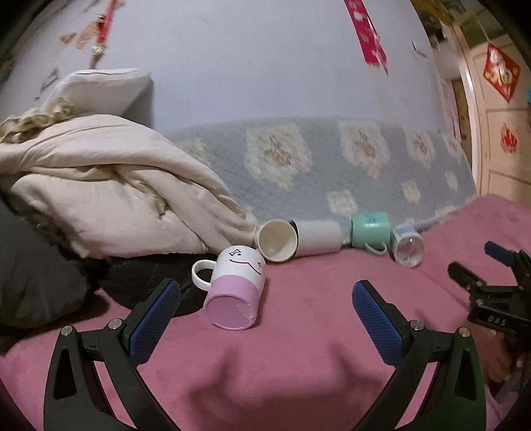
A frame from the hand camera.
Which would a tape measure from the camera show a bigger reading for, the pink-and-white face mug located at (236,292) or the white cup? The white cup
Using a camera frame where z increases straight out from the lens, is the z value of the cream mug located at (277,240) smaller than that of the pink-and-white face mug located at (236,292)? No
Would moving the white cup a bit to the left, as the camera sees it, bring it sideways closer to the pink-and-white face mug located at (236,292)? Yes
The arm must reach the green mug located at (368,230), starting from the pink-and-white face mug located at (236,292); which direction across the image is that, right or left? Right
